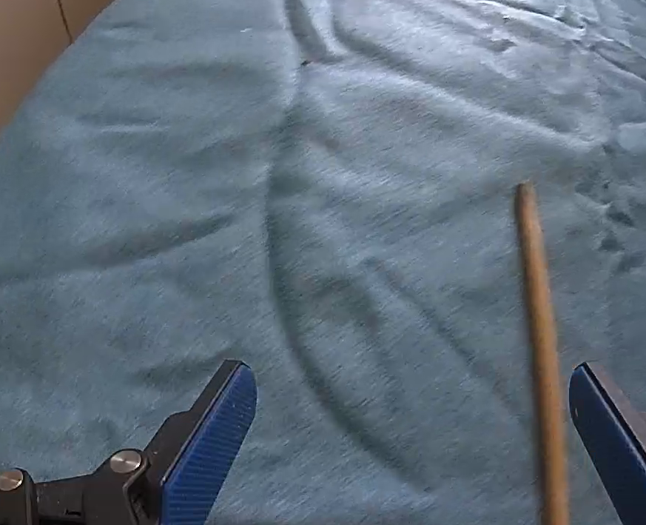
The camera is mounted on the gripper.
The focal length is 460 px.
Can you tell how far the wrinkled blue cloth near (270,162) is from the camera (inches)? 7.5
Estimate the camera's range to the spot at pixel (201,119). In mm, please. 197
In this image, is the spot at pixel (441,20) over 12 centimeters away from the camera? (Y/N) Y.
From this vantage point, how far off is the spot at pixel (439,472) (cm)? 14.4
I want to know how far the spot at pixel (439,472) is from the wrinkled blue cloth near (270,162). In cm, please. 13.9
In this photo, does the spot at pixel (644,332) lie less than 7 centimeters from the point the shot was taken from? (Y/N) N.
